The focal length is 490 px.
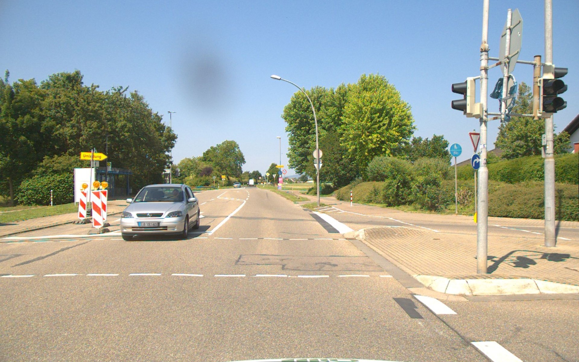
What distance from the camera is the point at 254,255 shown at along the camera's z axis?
9.95 meters

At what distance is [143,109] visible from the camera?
175 ft

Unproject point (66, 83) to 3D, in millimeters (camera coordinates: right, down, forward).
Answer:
(-21767, -8604, 46566)

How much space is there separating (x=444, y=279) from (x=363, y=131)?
47.2 metres

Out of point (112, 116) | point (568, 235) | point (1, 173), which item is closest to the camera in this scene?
point (568, 235)

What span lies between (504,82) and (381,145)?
152 ft

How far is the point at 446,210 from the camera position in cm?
2309

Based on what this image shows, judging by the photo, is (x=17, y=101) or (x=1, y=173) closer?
(x=17, y=101)

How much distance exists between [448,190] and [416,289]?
2260 cm

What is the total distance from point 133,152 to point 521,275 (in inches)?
2034

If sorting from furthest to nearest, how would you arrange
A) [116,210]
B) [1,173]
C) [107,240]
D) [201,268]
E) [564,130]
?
[1,173] > [564,130] > [116,210] > [107,240] > [201,268]

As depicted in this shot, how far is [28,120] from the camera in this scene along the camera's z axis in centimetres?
3709

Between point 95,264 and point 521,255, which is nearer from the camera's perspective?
point 95,264

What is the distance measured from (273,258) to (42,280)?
13.1 feet

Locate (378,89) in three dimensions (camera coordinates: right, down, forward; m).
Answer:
(9.41, -9.39, 54.05)

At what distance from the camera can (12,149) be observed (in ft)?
122

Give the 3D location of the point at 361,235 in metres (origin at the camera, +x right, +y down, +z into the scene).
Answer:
(1.89, 1.53, 13.66)

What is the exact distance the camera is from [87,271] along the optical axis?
26.3 feet

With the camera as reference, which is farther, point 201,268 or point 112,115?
point 112,115

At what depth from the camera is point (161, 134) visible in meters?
68.8

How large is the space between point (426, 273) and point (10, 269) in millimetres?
7120

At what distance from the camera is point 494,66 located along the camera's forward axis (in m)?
7.81

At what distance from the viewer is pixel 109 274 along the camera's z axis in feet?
25.7
